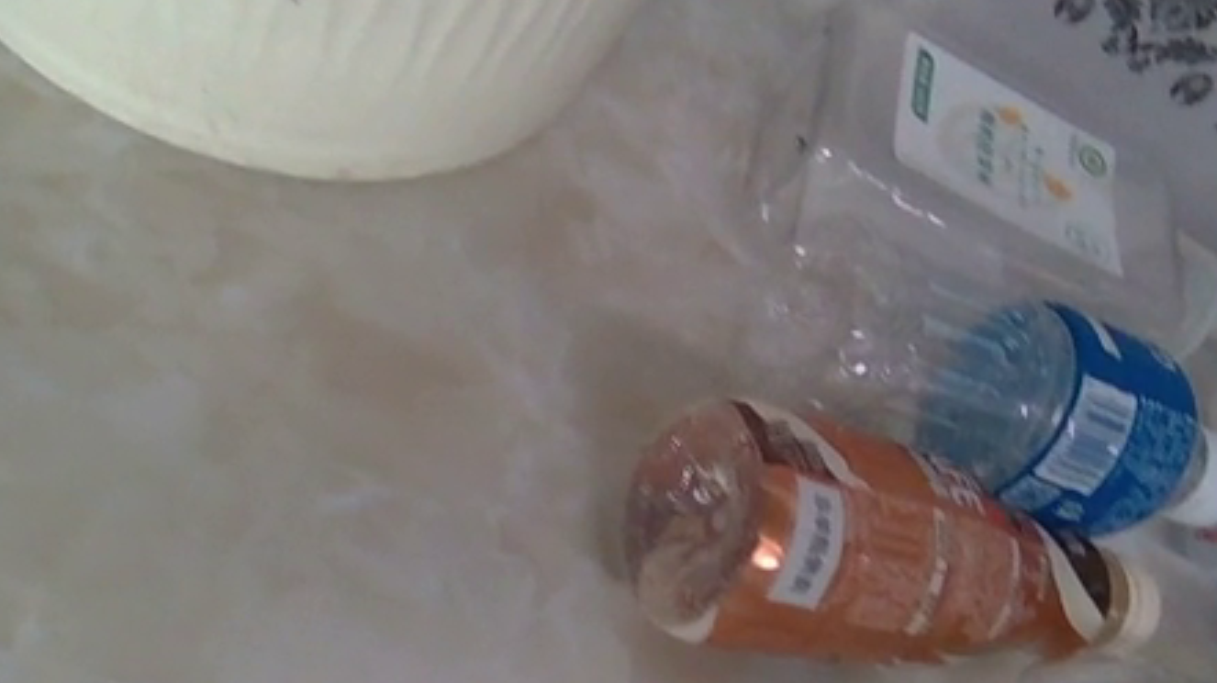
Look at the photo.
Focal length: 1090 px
1. Determine the physical width of the brown bottle at (788, 532).
0.050 metres
2. Which is further off, the brown bottle at (788, 532) or the blue label?
the blue label
3. From this vantage point, how far off is the blue-labelled bottle at (1053, 403)?
0.293 metres
